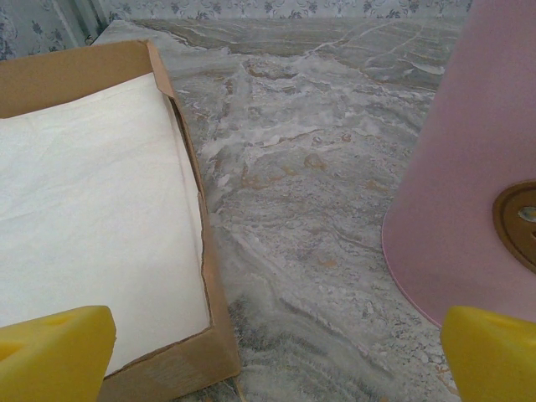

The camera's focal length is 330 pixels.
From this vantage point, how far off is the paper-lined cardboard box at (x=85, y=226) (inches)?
Depth: 6.6 inches.
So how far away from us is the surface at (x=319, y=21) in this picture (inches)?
13.9 inches from the camera.
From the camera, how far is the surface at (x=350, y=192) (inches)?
Depth: 8.0 inches.
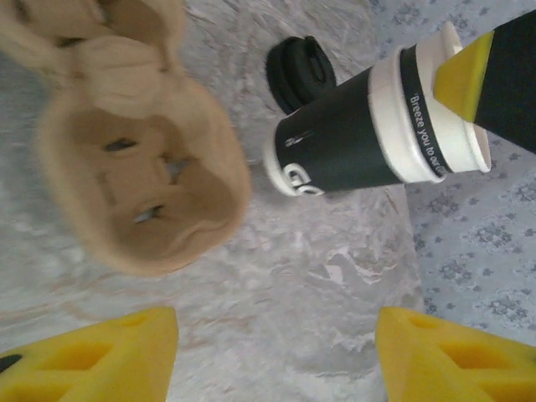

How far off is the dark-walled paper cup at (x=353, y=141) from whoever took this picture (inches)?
About 7.8 inches.
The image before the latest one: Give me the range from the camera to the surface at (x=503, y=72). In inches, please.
I'd estimate 3.1 inches.
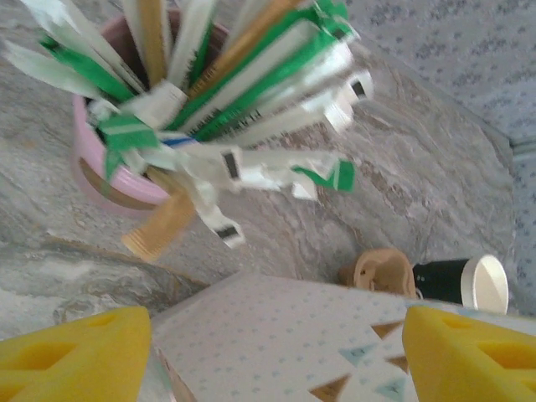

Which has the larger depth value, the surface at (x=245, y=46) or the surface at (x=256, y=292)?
The surface at (x=256, y=292), it's more distant.
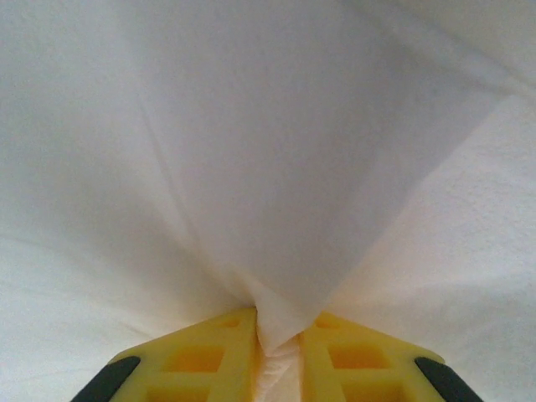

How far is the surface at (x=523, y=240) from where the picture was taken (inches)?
Its depth is about 3.4 inches.
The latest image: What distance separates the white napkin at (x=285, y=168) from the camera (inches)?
2.8 inches or so.
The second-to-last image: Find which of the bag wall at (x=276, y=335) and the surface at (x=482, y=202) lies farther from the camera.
Looks like the surface at (x=482, y=202).
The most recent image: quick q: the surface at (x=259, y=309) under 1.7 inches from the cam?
no
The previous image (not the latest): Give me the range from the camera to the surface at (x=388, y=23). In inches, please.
Roughly 20.2 inches.
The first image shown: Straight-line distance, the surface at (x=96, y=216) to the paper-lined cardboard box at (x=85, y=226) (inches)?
~0.3 inches
